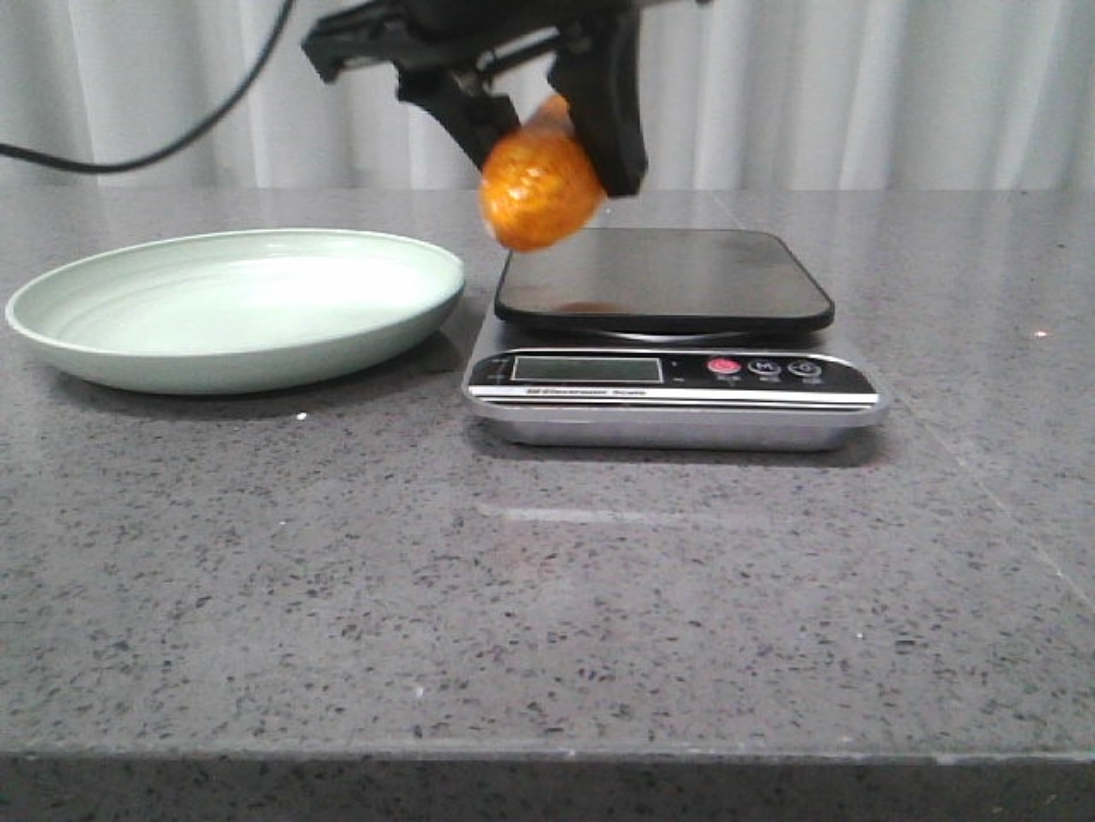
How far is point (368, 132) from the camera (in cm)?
82.4
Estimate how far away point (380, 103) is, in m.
0.81
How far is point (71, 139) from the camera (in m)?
0.83
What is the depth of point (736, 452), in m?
0.29
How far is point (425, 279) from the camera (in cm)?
45.0
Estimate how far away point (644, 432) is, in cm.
28.7
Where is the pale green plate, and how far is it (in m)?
(173, 310), 0.442 m
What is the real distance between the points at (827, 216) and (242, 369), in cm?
66.4
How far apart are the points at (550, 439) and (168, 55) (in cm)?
66.1
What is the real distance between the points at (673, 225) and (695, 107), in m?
0.11
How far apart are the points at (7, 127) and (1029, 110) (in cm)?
91.1
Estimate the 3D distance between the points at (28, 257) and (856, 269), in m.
0.79
